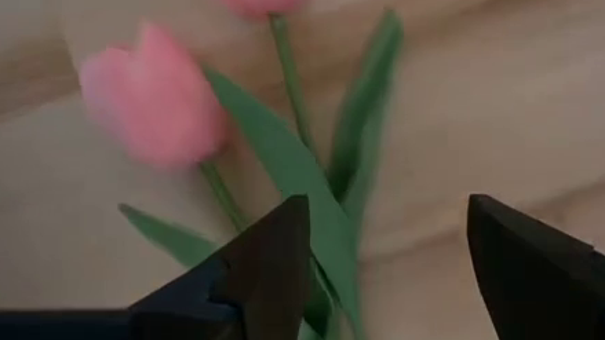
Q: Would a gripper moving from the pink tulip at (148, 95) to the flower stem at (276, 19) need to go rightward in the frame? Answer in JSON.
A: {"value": "yes"}
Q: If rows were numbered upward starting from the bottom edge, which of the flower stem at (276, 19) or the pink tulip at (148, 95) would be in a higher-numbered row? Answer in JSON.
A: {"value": "the flower stem"}
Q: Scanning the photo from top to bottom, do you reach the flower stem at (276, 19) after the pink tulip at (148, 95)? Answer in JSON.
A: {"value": "no"}
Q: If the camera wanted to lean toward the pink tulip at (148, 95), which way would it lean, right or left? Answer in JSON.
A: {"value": "left"}
